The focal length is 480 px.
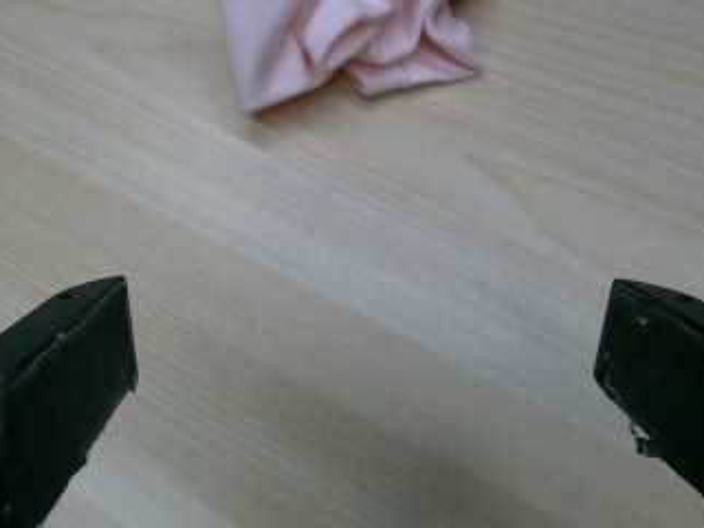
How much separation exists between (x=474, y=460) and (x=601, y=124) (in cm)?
12.6

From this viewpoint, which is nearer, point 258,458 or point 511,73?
point 258,458

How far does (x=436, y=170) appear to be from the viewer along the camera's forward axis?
0.167 metres

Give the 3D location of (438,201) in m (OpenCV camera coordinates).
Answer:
(0.029, -0.021, 0.162)

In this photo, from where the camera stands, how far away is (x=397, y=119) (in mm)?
176

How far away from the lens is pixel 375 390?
0.137m

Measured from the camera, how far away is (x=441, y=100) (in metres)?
0.180

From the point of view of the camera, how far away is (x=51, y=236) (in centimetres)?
15.5

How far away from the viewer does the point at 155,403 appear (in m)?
0.134

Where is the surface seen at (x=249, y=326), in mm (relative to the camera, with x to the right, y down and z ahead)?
(-31, 19, 144)

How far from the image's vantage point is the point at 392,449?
0.131 meters

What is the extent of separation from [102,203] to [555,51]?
0.590 ft

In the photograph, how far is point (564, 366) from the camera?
14.1 centimetres

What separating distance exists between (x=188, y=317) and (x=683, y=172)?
171 millimetres

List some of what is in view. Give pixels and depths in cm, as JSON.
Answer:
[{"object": "pink cloth", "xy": [353, 42], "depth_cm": 16.7}]

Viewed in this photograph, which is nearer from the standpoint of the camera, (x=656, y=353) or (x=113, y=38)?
(x=656, y=353)

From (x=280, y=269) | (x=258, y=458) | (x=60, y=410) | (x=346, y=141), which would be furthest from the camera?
(x=346, y=141)

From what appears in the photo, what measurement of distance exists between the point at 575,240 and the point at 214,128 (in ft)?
0.428
